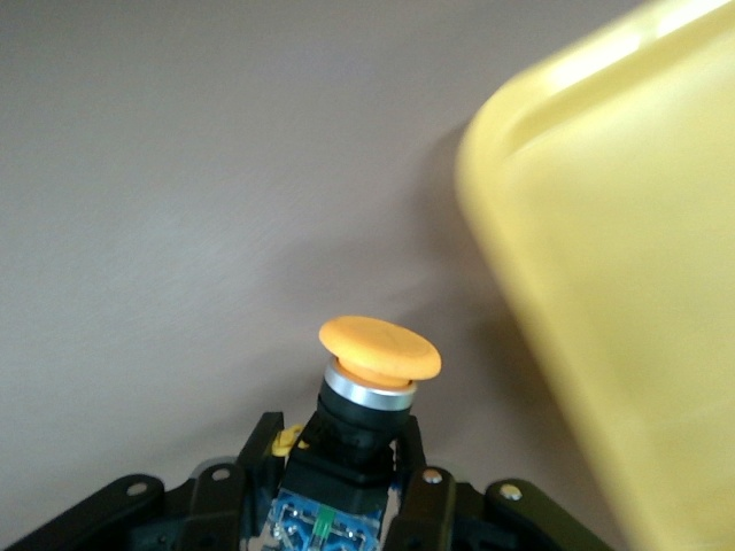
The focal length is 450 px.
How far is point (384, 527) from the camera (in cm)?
17.3
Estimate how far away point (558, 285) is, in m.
0.20
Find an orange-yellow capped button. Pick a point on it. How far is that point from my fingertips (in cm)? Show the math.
Where the fingertips would meet: pixel (341, 439), depth ≈ 16.4 cm
Orange-yellow capped button: pixel (379, 348), depth ≈ 13.7 cm
Forward = object depth - fingertip depth = 13.7 - 16.4 = -2.7 cm
Right of the fingertips ≈ 1.4 cm
Down from the fingertips ≈ -3.8 cm
Total distance = √(forward² + right² + down²) = √((-2.7)² + 1.4² + (-3.8)²) = 4.9 cm
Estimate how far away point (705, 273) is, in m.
0.21
